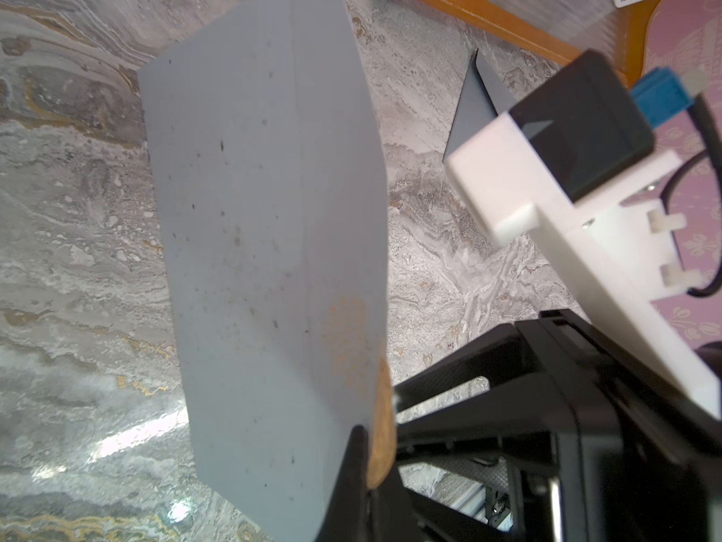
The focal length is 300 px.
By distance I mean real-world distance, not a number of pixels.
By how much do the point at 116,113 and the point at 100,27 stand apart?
0.036 m

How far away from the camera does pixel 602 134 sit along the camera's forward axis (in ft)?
0.257

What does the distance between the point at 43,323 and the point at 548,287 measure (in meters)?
0.521

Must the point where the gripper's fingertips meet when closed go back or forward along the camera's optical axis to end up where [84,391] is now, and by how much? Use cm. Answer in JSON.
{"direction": "forward", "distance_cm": 6.5}

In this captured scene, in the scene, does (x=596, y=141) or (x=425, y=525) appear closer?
(x=596, y=141)

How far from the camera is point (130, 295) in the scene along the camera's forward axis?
0.166 meters

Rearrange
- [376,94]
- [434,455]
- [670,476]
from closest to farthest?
[670,476]
[434,455]
[376,94]

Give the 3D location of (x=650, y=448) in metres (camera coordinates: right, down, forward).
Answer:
(0.070, 0.040, 0.071)

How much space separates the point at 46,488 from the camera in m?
0.158

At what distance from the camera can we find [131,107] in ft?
0.512

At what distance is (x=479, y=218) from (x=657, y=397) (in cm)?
6.5

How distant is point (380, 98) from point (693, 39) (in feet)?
1.931

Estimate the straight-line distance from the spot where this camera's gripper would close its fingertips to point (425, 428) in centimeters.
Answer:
1.8

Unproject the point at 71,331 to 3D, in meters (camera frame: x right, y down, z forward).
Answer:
(-0.144, 0.028, 0.155)

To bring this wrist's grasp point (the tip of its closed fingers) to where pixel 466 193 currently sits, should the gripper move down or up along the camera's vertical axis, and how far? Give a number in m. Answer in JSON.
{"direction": "up", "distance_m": 0.070}

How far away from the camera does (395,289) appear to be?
272mm

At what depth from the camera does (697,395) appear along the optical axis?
0.266 feet

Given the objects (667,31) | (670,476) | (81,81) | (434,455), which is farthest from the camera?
(667,31)

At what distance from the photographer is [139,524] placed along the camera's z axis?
0.601 feet

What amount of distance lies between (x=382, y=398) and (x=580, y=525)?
5.9 cm

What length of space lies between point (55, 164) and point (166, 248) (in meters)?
0.056

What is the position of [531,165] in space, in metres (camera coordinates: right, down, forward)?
(0.048, -0.028, 0.083)

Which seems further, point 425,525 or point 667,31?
point 667,31

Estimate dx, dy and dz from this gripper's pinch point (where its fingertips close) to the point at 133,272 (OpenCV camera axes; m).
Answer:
(-0.124, -0.049, 0.070)

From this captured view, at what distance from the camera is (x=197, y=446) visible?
0.615ft

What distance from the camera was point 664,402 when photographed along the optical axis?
7.8cm

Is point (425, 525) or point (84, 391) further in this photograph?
point (84, 391)
